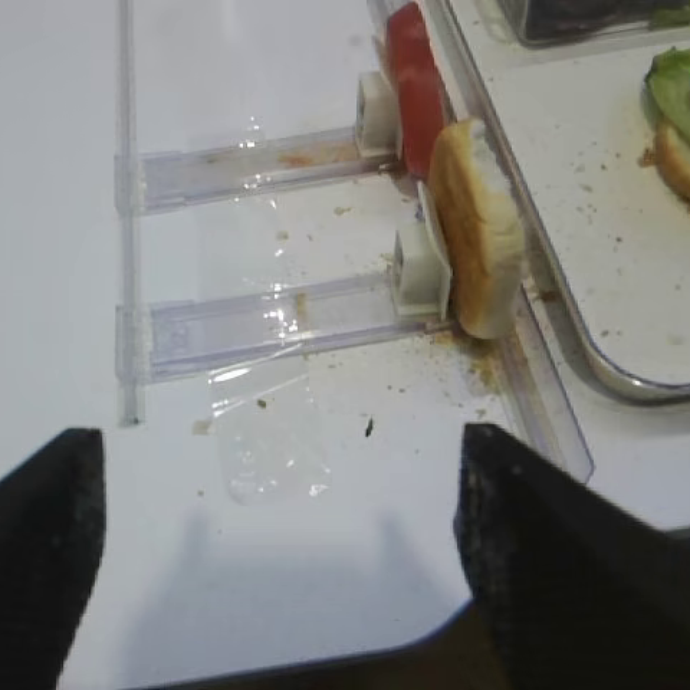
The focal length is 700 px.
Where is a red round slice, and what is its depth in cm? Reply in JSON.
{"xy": [413, 68], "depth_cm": 32.8}
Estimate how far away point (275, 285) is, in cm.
34.4
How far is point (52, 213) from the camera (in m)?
0.384
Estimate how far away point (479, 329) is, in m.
0.284
